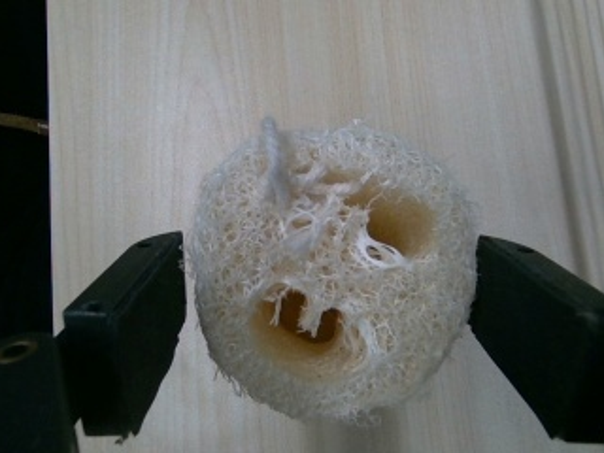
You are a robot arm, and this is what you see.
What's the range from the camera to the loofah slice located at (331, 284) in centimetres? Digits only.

8.3

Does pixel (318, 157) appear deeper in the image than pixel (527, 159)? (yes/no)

no

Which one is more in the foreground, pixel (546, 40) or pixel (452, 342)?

pixel (452, 342)

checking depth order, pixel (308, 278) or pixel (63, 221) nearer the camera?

pixel (308, 278)

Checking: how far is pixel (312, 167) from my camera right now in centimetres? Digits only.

8.0

